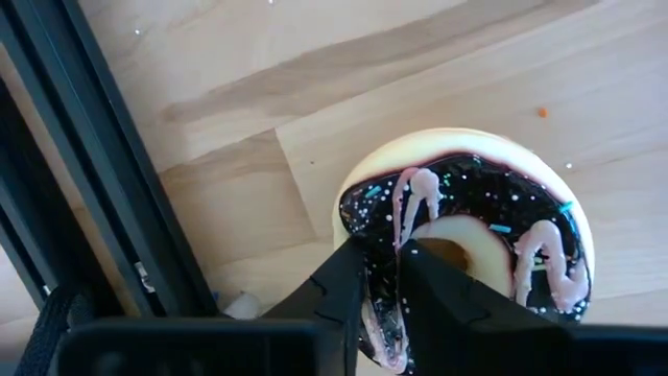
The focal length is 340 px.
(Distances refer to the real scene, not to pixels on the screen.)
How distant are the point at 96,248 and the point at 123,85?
2.98 inches

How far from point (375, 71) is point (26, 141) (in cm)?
14.7

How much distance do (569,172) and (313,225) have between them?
85 mm

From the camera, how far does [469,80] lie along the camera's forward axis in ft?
0.33

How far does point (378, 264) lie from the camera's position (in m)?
0.10

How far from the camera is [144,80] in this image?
0.397 feet

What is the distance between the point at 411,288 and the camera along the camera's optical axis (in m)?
0.08

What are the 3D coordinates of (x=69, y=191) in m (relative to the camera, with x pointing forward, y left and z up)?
(0.145, 0.116, 0.000)

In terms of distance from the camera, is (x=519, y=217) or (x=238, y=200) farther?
(x=238, y=200)

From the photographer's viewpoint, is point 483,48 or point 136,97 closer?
point 483,48

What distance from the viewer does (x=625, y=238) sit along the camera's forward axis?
105 millimetres

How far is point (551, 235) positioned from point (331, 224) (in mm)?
68

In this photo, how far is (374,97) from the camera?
10.8 cm

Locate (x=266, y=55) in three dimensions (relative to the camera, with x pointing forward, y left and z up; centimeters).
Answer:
(11.1, 2.3, 4.5)

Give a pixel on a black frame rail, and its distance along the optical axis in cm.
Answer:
(95,178), 12.2 cm

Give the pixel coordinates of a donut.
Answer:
[491,220]

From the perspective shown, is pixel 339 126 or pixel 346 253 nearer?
pixel 346 253

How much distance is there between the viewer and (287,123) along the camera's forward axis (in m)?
0.12

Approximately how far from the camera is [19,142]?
5.44 inches
